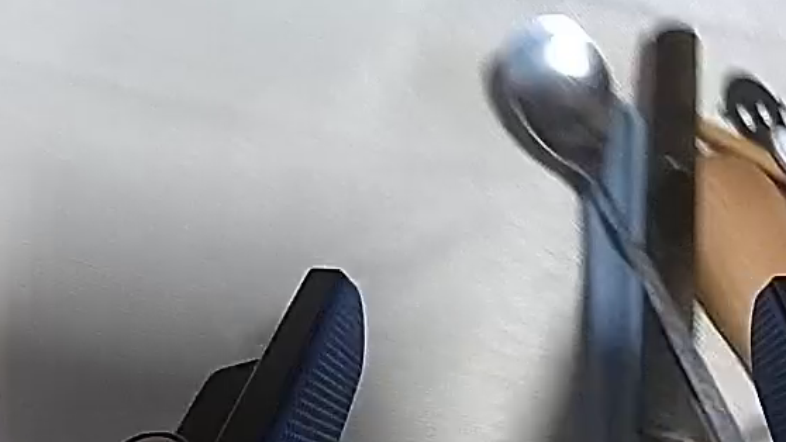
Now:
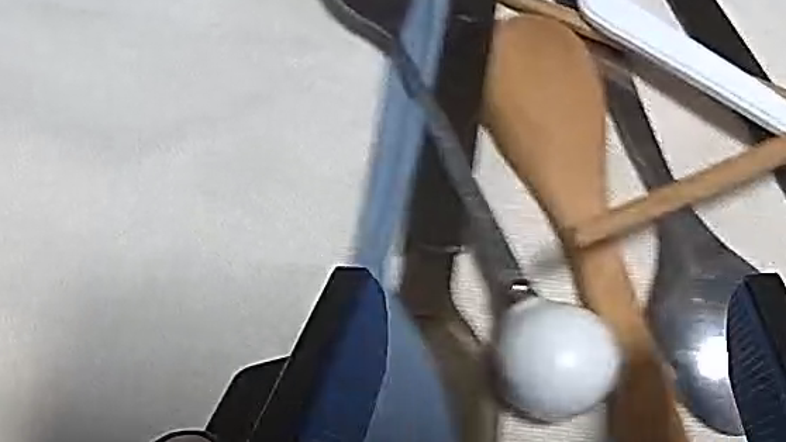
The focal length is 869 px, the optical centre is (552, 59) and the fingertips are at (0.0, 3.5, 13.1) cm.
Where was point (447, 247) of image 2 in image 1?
[674, 430]
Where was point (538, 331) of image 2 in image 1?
out of view
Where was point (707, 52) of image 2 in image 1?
out of view
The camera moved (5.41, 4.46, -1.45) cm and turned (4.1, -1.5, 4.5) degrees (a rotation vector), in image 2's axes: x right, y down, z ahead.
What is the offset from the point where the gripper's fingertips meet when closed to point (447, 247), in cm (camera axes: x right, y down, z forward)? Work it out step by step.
Same point in image 1: (674, 430)
Lens distortion: large, but it has little effect on this depth
Without the rotation = (674, 430) rotated by (-4.1, 1.5, -4.5) degrees = (734, 496)
Disparity in x = 734 - 447 = 287 px
Pixels from centre = 734 - 552 = 182 px
Depth = (focal length * move right - pixels from centre * move ahead) / disparity = (869 * 5.41 - 182 * (-1.45)) / 287 = (4701.29 - (-263.9)) / 287 = 4965.19 / 287 = 17.3 cm
Right of the camera = (x - centre x) * depth / focal length = (447 - 552) * 17.3 / 869 = -2.1 cm
Down from the camera = (y - centre y) * depth / focal length = (247 - 59) * 17.3 / 869 = 3.7 cm
From the fingertips = (right, down, depth) - fingertips = (-2.1, 3.7, 17.3) - (0.0, 3.5, 13.1) = (-2.1, 0.2, 4.2) cm
Is that point where the fingertips would close? no
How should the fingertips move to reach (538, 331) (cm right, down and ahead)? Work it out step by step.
Same point in image 1: out of view, so can't triangulate
Depth: about 14.5 cm
Right of the camera: about -0.2 cm
Down from the camera: about 4.7 cm
From the fingertips = (right, down, depth) - fingertips = (-0.2, 4.7, 14.5) - (0.0, 3.5, 13.1) = (-0.2, 1.2, 1.4) cm
Is that point where the fingertips would close? maybe
